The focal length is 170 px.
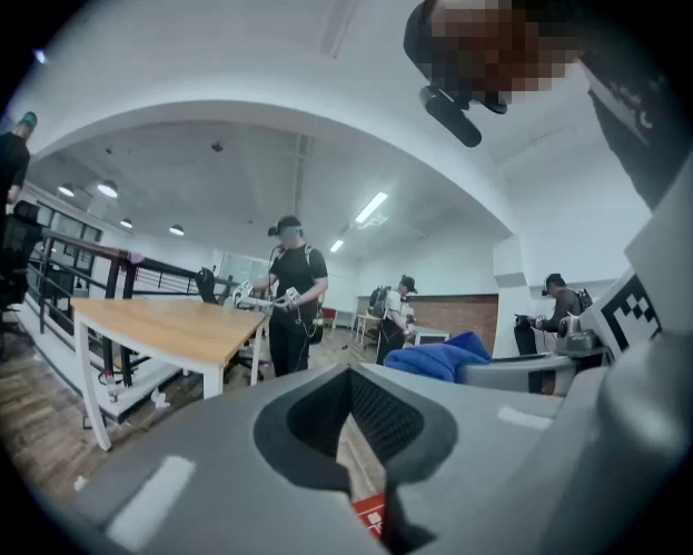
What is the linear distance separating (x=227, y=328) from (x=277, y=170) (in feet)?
10.392

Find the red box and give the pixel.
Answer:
[372,515]

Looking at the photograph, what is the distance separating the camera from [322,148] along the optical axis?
2257mm

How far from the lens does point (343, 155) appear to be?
2331 millimetres

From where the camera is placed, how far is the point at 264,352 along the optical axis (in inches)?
94.09

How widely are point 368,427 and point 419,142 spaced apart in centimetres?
176.8

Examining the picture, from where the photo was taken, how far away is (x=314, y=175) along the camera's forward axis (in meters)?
2.840

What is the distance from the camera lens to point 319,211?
3.993m

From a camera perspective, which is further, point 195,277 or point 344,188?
point 344,188

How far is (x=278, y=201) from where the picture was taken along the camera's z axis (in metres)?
3.737

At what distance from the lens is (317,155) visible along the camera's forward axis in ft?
7.838

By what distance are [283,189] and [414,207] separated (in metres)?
2.785

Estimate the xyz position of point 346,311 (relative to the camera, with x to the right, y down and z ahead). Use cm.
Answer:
(0.0, 130.5, 625.2)

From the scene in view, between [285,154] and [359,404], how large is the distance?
3320mm

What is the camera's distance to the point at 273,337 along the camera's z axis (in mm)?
1329

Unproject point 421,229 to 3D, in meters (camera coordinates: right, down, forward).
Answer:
(1.718, -1.110, 3.638)

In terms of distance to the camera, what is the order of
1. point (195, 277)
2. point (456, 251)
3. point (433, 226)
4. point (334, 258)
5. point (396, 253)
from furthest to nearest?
point (334, 258) > point (396, 253) > point (433, 226) > point (456, 251) > point (195, 277)

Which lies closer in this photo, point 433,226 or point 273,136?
point 273,136
